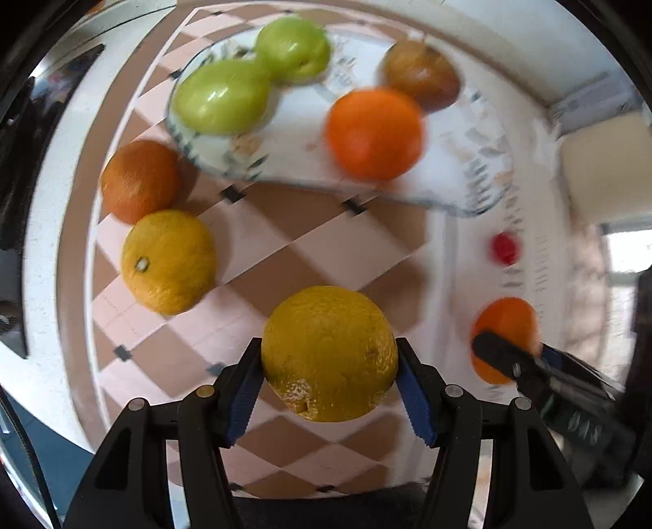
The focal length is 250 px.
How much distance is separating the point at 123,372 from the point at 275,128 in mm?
214

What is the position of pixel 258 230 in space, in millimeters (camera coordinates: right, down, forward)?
(-44, -29, 153)

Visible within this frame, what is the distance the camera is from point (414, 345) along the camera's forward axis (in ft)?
0.568

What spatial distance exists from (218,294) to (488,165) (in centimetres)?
23.3

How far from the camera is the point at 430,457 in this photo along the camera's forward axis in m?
0.180

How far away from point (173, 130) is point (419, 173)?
173mm

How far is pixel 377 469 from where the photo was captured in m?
0.171

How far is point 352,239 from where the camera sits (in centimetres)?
16.4

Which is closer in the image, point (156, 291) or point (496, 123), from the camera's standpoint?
point (156, 291)

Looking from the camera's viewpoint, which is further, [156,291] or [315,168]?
[315,168]

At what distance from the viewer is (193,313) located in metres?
0.146

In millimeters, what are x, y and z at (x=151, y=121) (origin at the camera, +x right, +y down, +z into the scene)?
(-143, -126, 135)

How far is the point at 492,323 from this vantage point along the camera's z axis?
128 mm

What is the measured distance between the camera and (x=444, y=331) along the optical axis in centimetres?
17.7

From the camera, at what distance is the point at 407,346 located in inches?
4.11

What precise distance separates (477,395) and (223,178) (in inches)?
11.05

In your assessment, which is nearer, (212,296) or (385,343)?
(385,343)
